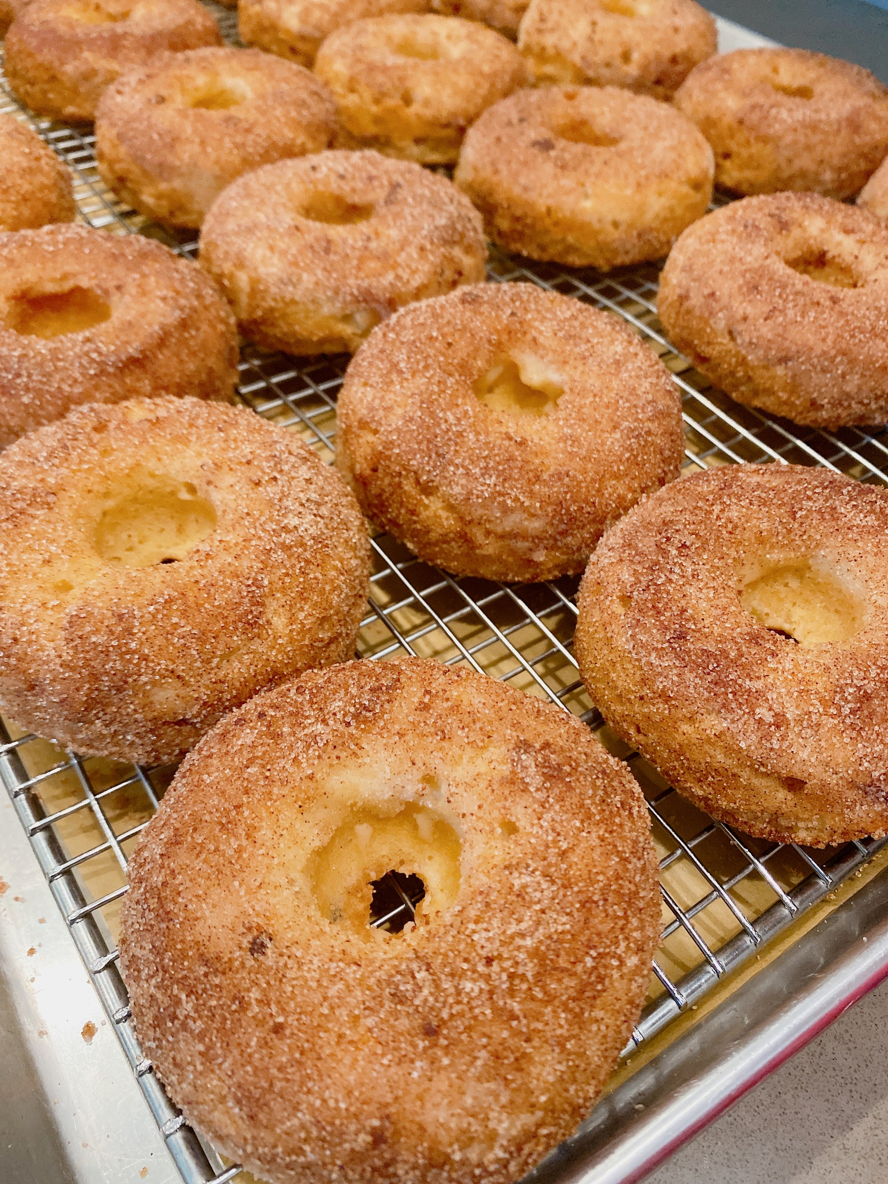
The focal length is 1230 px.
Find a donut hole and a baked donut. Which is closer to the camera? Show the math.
Donut hole: at (385, 869), depth ≈ 21.0 cm
Baked donut: at (505, 430), depth ≈ 25.7 cm
Depths: 21.0 < 25.7
Closer: donut hole
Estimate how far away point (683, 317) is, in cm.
29.8
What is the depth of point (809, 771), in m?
0.211
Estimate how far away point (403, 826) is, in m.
0.213
